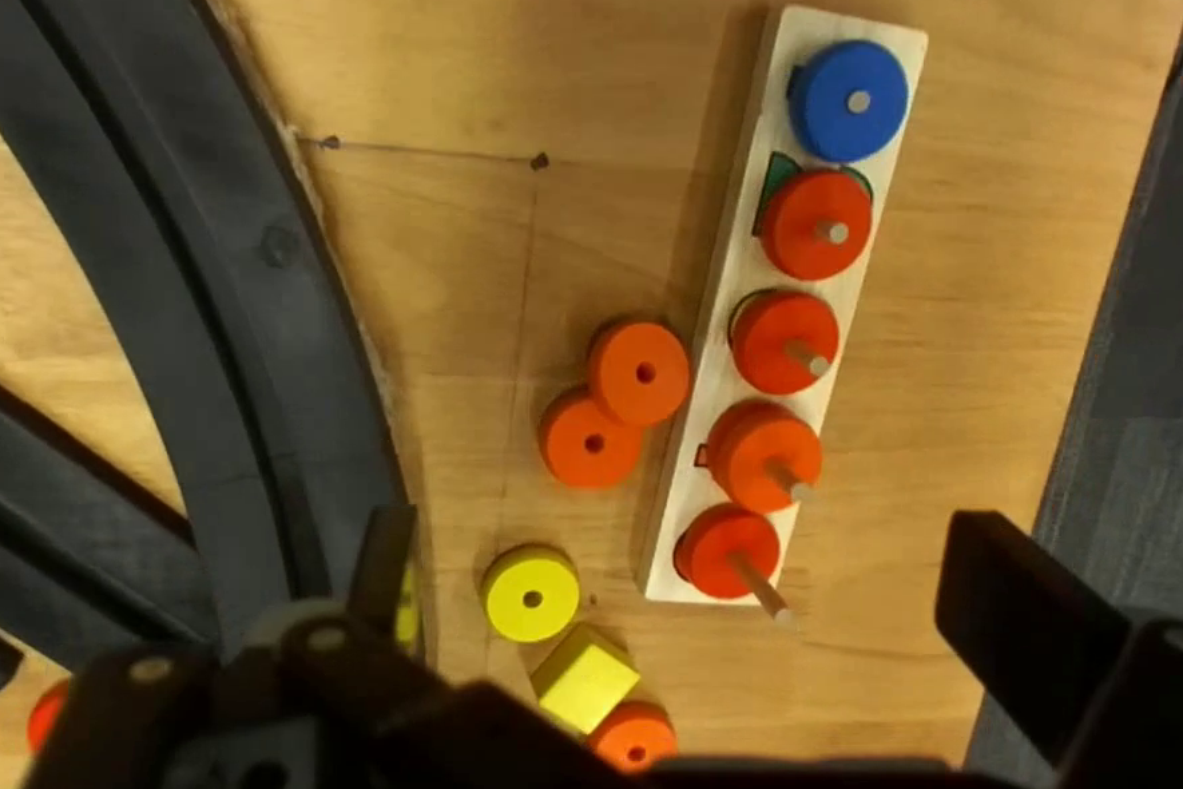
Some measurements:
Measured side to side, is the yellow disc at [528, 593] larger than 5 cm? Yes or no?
No

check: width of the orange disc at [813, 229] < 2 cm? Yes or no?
No

